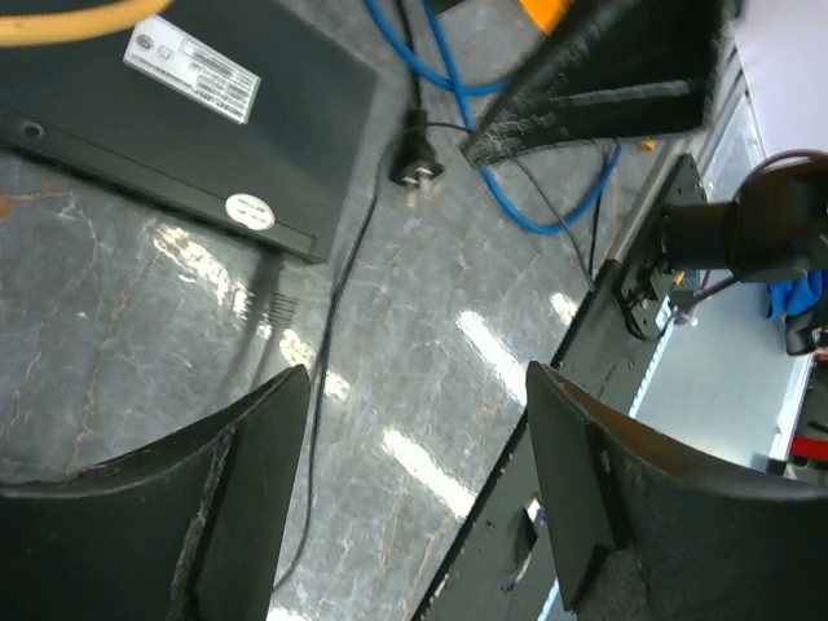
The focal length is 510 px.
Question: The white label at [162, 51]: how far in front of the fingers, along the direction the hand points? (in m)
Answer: 0.113 m

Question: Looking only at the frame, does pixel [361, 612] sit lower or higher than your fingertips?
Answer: lower

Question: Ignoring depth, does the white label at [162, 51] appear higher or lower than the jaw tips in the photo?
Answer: higher

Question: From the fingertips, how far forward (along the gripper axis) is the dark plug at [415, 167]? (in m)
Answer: 0.155 m

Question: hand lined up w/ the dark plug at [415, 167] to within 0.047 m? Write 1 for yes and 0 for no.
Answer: 1

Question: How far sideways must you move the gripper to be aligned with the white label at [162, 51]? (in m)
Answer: left 0.094 m

